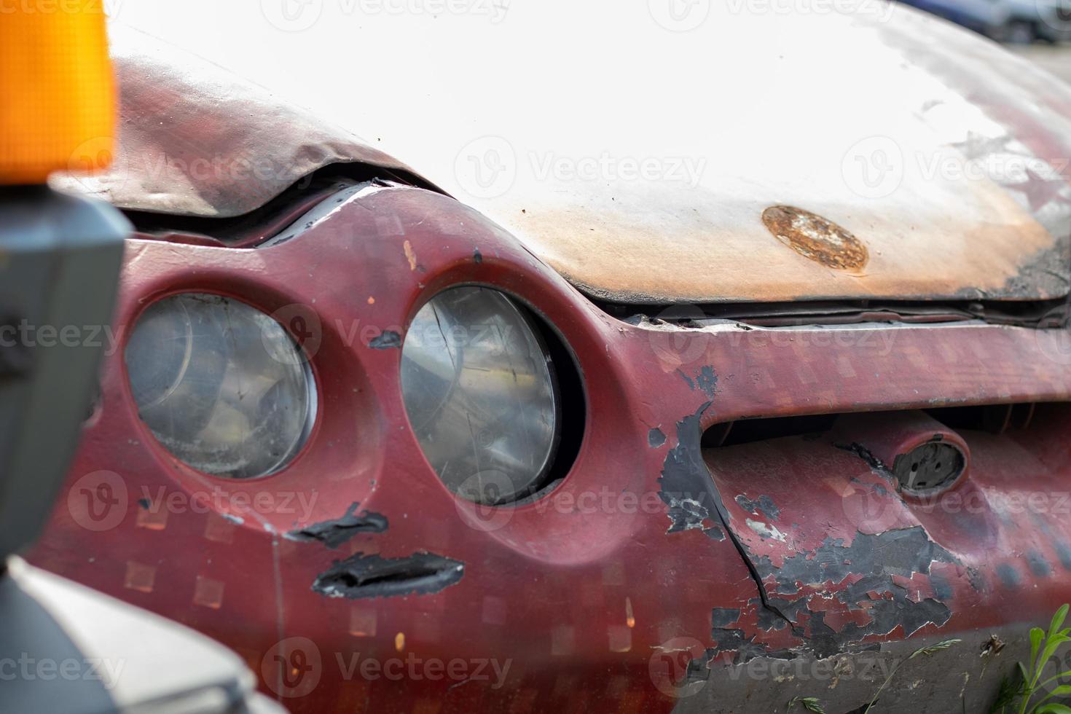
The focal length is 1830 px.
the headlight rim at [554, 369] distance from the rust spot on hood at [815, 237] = 0.40 m
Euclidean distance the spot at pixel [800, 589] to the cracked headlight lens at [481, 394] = 0.30 m
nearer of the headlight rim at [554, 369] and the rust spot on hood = the headlight rim
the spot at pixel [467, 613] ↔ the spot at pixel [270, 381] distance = 0.21 m
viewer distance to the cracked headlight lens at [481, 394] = 1.33 m
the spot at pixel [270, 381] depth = 1.24 m
